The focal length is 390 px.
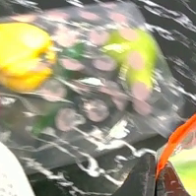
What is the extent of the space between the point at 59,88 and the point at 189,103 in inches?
7.93

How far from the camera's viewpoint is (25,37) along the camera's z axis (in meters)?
0.466

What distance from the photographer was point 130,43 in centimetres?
49.4

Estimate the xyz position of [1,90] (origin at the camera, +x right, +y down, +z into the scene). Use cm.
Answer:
(-10.5, -0.8, 45.0)

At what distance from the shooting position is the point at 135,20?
53.6cm

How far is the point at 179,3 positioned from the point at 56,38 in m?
0.288

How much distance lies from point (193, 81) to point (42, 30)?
235 mm

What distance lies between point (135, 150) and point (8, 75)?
176 millimetres

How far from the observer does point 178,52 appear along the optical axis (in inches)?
23.70

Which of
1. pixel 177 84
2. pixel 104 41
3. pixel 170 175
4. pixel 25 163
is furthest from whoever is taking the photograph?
pixel 177 84

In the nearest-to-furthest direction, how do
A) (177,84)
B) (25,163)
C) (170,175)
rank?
(170,175)
(25,163)
(177,84)

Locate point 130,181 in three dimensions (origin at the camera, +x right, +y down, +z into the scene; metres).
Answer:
(0.010, 0.025, 0.112)

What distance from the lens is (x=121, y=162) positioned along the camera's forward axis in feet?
1.561

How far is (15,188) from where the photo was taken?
0.360 metres

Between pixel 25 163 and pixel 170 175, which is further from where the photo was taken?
pixel 25 163

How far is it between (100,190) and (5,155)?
0.440ft

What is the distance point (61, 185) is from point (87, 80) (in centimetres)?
12.5

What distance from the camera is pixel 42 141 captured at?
45.7 cm

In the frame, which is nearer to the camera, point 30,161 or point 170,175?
point 170,175

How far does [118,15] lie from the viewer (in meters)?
0.534

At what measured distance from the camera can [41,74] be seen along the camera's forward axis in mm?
459

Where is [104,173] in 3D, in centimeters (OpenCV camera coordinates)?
(0.9, 9.1, 46.3)

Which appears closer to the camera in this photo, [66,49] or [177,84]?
[66,49]
